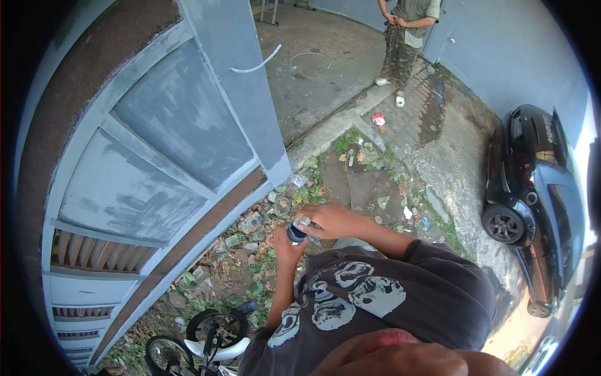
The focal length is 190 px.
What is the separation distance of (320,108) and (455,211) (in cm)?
175.7

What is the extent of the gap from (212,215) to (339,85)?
1813 mm

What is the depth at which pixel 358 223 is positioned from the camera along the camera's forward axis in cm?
39.6

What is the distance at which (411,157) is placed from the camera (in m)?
1.73

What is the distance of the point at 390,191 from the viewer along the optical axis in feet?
5.49

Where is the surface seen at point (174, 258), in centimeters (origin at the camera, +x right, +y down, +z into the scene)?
(-98.7, 53.2, 109.0)

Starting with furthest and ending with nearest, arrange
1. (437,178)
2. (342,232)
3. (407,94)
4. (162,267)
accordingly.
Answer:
(407,94)
(437,178)
(162,267)
(342,232)

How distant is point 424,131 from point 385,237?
1.94 m

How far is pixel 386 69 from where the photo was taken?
1.67 metres

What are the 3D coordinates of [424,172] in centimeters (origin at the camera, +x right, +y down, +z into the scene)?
(115.0, -13.8, 166.8)

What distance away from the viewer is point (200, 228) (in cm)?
113.6

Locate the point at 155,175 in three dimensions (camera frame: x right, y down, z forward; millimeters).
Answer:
(-593, -41, 570)

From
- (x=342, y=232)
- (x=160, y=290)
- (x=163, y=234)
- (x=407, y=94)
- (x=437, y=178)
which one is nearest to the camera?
(x=342, y=232)

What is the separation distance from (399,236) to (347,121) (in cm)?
154.0

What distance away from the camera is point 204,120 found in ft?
2.03

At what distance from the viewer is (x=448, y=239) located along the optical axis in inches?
60.60

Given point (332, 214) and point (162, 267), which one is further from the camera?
point (162, 267)

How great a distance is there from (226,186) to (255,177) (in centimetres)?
24.2

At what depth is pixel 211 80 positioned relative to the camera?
0.50 meters

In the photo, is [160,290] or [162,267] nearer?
[162,267]

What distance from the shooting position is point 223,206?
1.19 metres

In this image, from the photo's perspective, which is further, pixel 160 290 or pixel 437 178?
pixel 437 178

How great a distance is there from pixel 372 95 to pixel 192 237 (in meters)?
2.15
